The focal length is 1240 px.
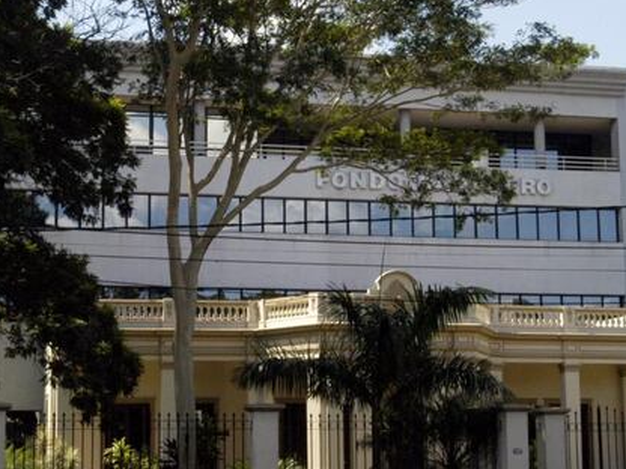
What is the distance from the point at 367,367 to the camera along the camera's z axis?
19.4m

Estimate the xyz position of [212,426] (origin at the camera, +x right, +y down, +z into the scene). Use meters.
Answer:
(-1.78, 3.42, 21.91)

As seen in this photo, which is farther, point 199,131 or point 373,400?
point 199,131

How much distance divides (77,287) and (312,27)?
21.0 feet

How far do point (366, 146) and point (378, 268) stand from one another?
16887 mm

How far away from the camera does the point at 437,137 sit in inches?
946

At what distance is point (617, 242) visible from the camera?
44694 millimetres

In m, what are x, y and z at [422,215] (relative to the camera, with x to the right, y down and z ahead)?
(3.68, -0.63, 41.96)

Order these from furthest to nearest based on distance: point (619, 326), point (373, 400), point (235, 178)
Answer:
point (619, 326) > point (235, 178) > point (373, 400)

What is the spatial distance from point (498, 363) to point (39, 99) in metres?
18.3

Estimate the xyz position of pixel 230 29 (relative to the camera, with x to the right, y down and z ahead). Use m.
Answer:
(-1.43, -3.58, 21.58)

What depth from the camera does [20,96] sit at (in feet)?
66.9

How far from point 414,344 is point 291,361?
6.47 feet

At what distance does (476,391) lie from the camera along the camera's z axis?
63.9ft

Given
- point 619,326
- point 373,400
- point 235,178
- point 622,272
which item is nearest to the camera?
point 373,400

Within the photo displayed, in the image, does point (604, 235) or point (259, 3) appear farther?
point (604, 235)

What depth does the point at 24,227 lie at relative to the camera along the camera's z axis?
20056mm

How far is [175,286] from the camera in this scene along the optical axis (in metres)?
22.1

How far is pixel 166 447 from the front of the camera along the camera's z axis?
808 inches

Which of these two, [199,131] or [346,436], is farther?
[199,131]

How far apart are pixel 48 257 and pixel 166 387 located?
1258cm

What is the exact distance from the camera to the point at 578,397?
3632 cm

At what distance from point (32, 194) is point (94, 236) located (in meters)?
17.9
